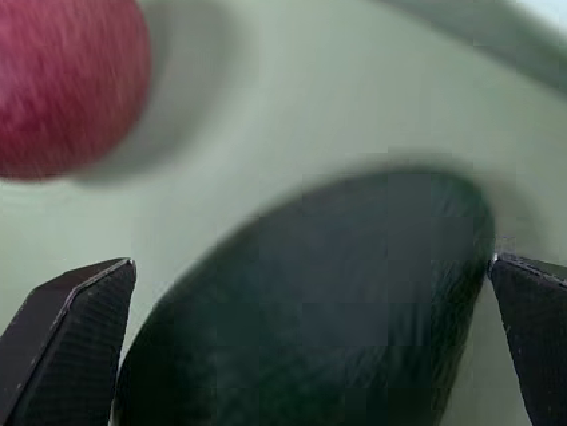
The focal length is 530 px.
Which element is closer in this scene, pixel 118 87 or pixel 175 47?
pixel 118 87

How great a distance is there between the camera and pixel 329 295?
83mm

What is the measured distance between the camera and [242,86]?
5.93 inches

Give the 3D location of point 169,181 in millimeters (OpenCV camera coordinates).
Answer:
(-32, -9, 144)

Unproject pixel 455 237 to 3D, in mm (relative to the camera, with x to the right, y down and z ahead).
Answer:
(32, 5, 99)

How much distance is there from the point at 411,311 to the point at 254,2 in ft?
0.36

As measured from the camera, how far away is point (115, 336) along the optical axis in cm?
8.8

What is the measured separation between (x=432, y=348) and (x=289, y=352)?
2.6 cm

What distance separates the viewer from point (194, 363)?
0.08 meters

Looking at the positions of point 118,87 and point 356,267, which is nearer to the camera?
point 356,267

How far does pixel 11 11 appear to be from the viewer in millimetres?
114

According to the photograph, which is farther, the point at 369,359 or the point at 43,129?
the point at 43,129

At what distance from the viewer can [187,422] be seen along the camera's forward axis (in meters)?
0.07

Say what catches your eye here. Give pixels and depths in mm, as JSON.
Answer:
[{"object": "dark green avocado", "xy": [300, 358], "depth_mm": 77}]

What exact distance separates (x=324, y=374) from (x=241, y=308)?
0.02 m

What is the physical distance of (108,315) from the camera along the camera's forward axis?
0.280 ft

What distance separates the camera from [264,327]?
0.08 m

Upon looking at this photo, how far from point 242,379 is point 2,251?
4.10 inches
